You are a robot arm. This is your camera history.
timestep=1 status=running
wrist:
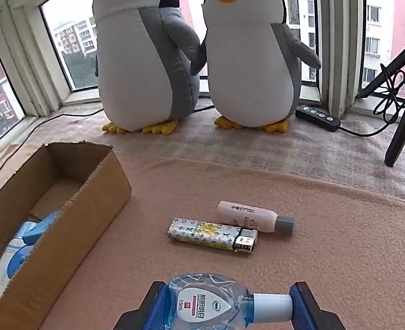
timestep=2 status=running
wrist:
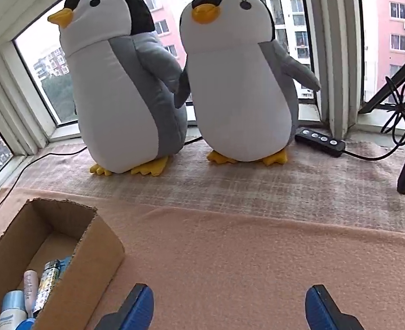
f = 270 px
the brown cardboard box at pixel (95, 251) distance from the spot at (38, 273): 138 mm.
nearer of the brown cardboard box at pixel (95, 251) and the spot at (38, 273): The brown cardboard box at pixel (95, 251).
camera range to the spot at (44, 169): 548 mm.
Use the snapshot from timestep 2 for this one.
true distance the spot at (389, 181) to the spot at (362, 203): 49 mm.
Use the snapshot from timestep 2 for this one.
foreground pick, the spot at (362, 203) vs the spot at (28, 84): The spot at (362, 203).
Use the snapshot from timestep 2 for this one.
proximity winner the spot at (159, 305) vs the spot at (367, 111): The spot at (159, 305).
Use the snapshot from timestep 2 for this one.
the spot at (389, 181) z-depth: 249 mm.
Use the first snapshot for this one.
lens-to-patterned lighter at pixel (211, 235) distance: 232 mm.
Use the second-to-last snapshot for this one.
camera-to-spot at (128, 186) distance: 304 mm.
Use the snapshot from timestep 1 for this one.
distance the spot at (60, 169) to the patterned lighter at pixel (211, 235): 273 mm.
